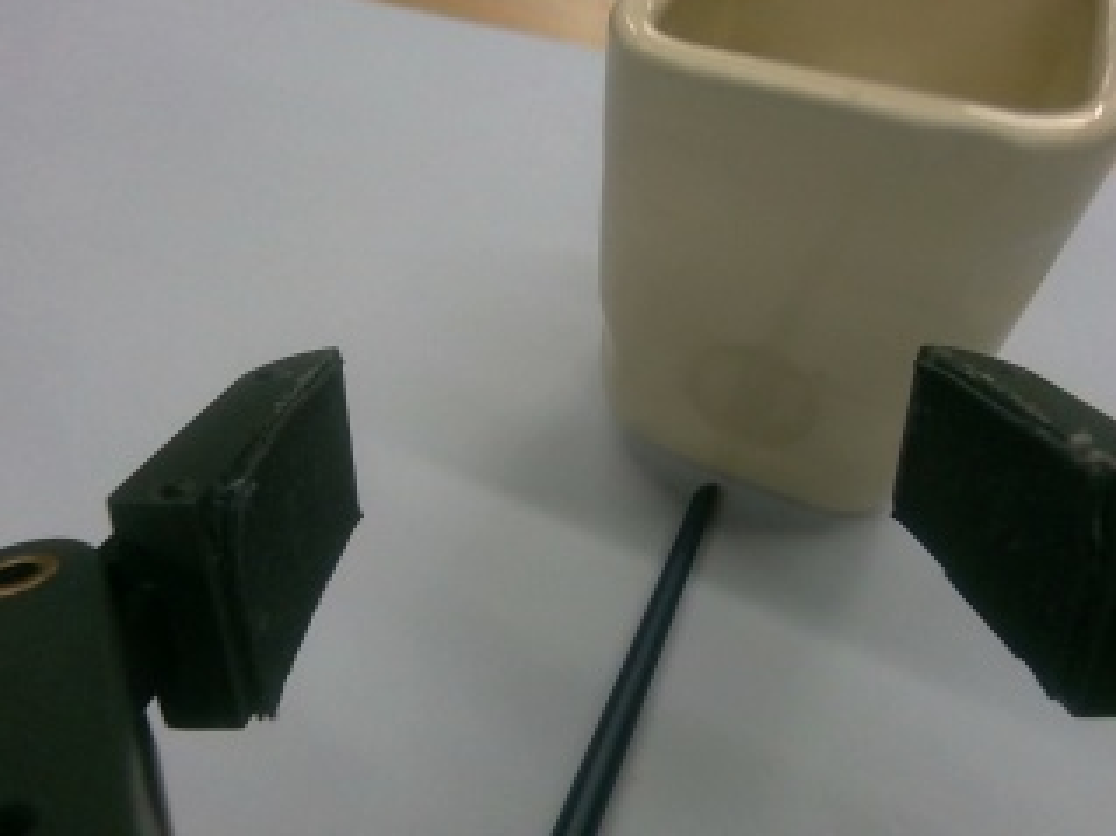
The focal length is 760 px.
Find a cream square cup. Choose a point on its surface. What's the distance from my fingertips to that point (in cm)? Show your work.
Where the fingertips would meet: pixel (632, 460), depth ≈ 11.2 cm
Cream square cup: pixel (865, 145), depth ≈ 11.0 cm
Forward = object depth - fingertip depth = 11.0 - 11.2 = -0.2 cm
Right of the fingertips ≈ 3.4 cm
Down from the fingertips ≈ -4.6 cm
Straight-line distance = √(forward² + right² + down²) = √((-0.2)² + 3.4² + (-4.6)²) = 5.7 cm
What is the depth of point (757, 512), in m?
0.19
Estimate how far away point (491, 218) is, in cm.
25.7
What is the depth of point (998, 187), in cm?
10.8
